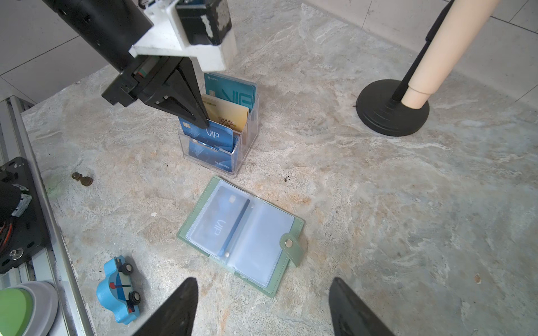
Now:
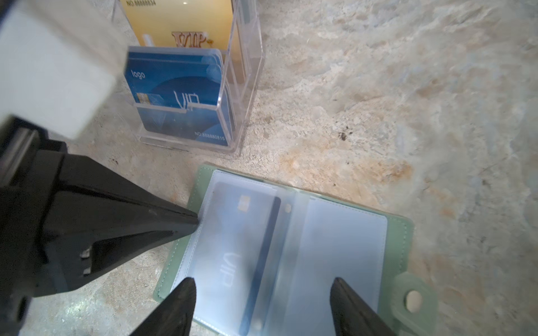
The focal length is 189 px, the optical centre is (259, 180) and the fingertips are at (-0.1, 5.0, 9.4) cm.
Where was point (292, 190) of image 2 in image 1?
[256, 197]
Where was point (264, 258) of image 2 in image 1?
[236, 225]
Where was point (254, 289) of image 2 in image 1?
[228, 238]
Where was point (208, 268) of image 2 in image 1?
[208, 225]
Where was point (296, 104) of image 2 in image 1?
[268, 160]
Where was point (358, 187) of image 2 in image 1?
[287, 203]
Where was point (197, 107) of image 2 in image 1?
[221, 151]
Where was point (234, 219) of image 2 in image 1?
[226, 205]
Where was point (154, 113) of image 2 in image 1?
[197, 147]
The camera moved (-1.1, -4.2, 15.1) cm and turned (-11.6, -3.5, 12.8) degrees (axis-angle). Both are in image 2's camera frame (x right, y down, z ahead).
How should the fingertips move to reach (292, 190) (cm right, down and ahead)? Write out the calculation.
Same point in image 1: (256, 197)
Lens distortion: small, but non-square pixels can throw off triangulation
Depth by eye ≈ 13.7 cm
Right of the camera = (x − centre x) × depth / focal length = (292 − 259) × 13.7 / 189 = 2.4 cm
Down from the camera = (y − centre y) × depth / focal length = (190 − 180) × 13.7 / 189 = 0.7 cm
From the fingertips = (right, down, depth) − fingertips = (2.4, 0.7, 13.7) − (-0.1, 5.0, 9.4) = (2.5, -4.3, 4.3) cm
Would closing now pinch that exact spot? no
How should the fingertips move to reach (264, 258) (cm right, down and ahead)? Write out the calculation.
Same point in image 1: (236, 225)
Lens distortion: small
With the camera's turn undone = (236, 225) rotated by (11.6, 3.5, -12.8) degrees = (254, 189)
Shift in y = 189 − 258 = -69 px
Pixels from centre = 189 − 180 = 9 px
Depth = (focal length × move down − pixels from centre × move ahead) / shift = (189 × (-4.2) − 9 × 15.1) / (-69) = (-793.8 − 135.9) / (-69) = -929.7 / (-69) = 13.5 cm
Right of the camera ≈ 0.3 cm
Down from the camera ≈ 5.2 cm
From the fingertips = (right, down, depth) − fingertips = (0.3, 5.2, 13.5) − (-0.1, 5.0, 9.4) = (0.4, 0.2, 4.1) cm
Would closing now pinch that exact spot? no
